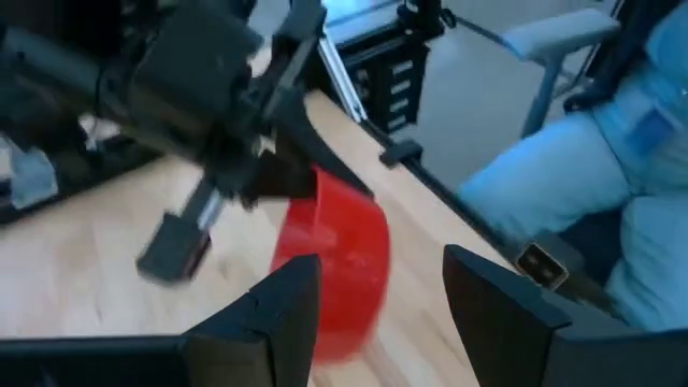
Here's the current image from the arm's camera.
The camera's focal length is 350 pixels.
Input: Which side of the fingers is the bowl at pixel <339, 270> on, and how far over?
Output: Left 0.014 meters
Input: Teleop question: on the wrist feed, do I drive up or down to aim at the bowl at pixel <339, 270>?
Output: Down
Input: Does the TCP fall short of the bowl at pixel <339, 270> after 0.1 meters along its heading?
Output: No
